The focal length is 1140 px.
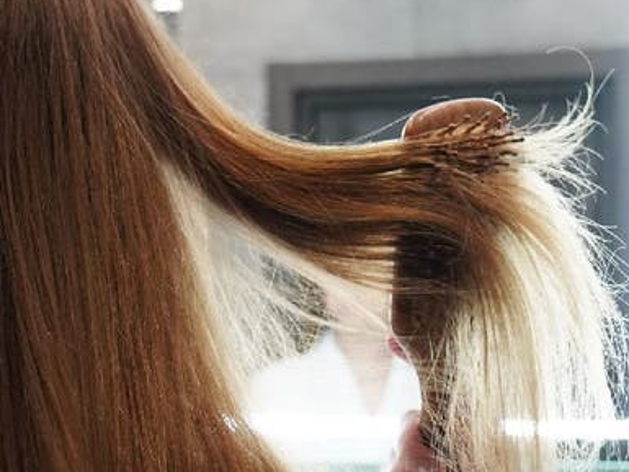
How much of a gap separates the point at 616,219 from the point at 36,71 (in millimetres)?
869

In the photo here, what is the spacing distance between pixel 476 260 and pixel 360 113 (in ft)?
2.60

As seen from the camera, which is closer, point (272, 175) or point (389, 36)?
point (272, 175)

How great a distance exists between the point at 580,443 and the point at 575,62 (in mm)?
662

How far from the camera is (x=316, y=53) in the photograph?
50.3 inches

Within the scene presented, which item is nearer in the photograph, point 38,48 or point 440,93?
point 38,48

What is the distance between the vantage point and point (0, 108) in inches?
17.1

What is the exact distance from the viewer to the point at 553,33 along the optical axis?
1.24 meters

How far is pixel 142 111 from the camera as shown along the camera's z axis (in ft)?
1.50

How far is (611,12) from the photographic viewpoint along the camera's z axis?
1.23 meters

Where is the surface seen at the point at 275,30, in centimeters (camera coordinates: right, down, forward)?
(-4, -23, 129)

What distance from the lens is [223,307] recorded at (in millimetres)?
473

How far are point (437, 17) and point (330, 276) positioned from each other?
0.83 m

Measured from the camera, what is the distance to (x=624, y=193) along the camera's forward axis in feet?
3.92

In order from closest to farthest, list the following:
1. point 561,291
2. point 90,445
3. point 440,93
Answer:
point 90,445
point 561,291
point 440,93

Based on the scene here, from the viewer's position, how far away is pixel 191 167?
463 millimetres

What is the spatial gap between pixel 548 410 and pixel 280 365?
24.2 inches

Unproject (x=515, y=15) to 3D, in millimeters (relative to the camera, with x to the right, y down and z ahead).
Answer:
(215, -236, 1246)

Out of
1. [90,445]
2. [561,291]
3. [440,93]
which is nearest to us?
[90,445]

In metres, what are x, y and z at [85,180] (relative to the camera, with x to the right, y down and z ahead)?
(-0.09, -0.02, 0.44)

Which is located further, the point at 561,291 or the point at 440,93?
the point at 440,93

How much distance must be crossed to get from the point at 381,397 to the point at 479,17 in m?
0.42

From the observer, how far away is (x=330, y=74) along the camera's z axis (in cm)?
127
